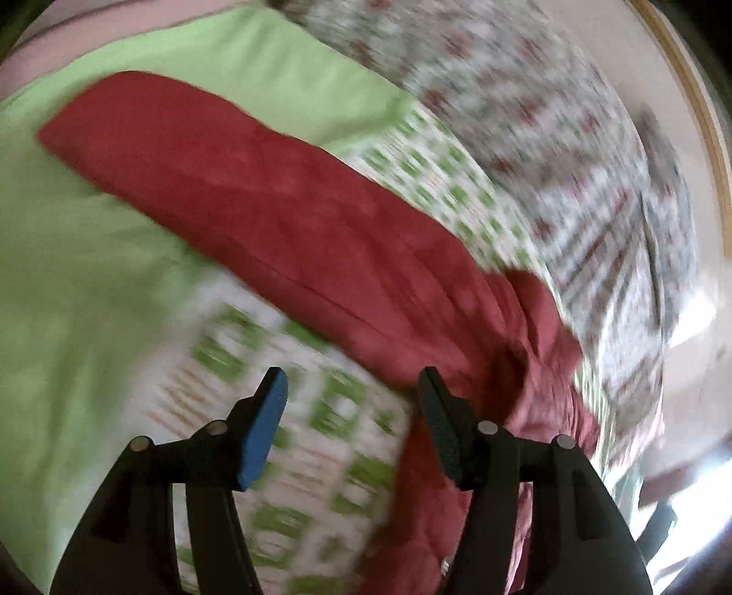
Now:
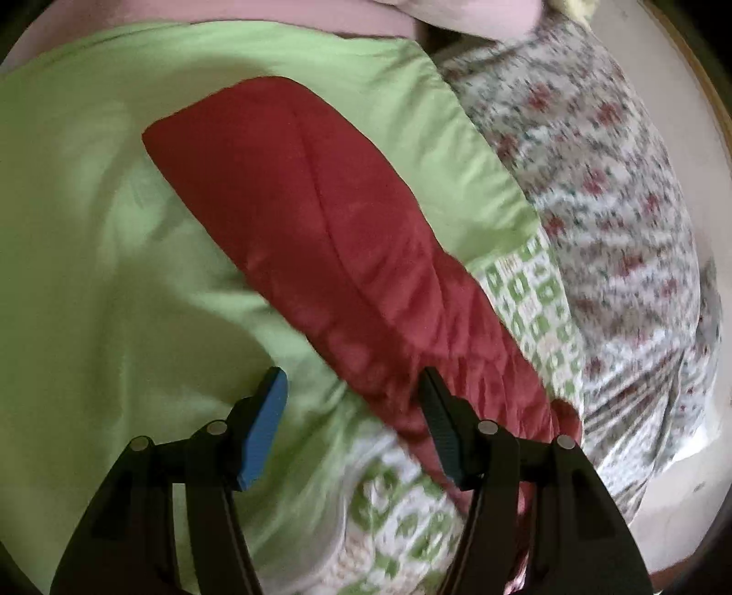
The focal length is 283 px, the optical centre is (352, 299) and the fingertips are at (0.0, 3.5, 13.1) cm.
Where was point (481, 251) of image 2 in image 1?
[350, 136]
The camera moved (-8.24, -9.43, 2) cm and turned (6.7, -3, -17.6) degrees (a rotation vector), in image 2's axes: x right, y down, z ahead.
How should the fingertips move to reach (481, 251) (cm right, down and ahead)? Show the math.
Match in image 1: (350, 136)
Lens distortion: too large to triangulate
Estimated depth ≈ 29.9 cm
Right of the camera ≈ 15.0 cm
Down from the camera ≈ -5.5 cm
Offset = (right, down, depth) - fingertips = (15.0, -5.5, 29.9) - (0.0, 3.5, 13.1) = (15.0, -9.0, 16.8) cm
Between the fingers? no
